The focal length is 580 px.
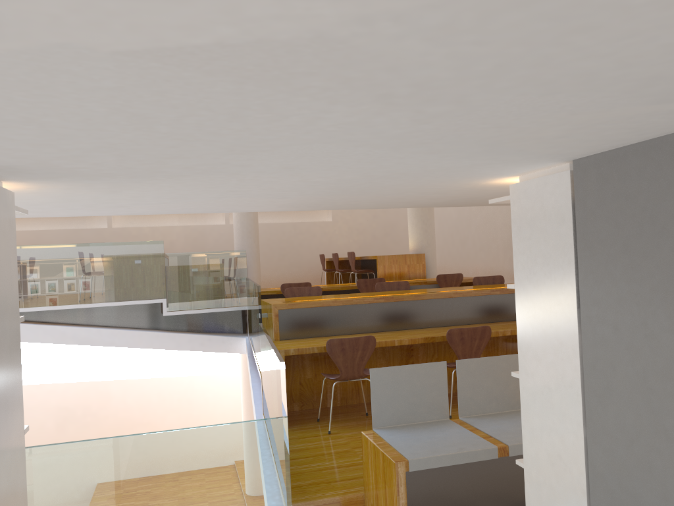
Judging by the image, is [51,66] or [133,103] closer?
[51,66]

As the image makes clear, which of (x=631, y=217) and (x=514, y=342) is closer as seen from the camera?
(x=631, y=217)

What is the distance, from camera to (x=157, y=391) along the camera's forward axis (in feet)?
36.8

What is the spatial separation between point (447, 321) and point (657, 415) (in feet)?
12.8

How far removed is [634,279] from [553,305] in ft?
1.23

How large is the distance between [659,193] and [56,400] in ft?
37.4

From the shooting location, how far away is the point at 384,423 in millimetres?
3210

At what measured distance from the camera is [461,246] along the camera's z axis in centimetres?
1145

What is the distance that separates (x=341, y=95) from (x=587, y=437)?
1.39 metres

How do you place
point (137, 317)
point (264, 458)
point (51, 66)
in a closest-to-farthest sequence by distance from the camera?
1. point (51, 66)
2. point (264, 458)
3. point (137, 317)

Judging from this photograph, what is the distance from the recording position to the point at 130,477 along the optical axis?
276cm

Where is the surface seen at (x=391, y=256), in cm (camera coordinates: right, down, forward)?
(80, 5, 864)

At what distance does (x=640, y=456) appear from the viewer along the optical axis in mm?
1583

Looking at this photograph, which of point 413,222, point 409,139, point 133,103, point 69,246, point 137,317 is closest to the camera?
point 133,103

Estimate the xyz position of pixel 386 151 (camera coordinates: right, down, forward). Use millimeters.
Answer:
(126, -260, 1502)

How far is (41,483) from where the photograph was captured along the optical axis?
105 inches

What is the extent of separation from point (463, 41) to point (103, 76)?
491 millimetres

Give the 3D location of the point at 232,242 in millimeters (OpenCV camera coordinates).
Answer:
(-2082, -204, 11650)

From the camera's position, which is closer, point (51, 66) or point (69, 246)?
point (51, 66)

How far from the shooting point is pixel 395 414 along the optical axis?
3.23 meters

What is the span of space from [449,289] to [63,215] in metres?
3.96

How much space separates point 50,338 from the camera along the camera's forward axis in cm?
720

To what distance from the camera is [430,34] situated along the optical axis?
0.71m
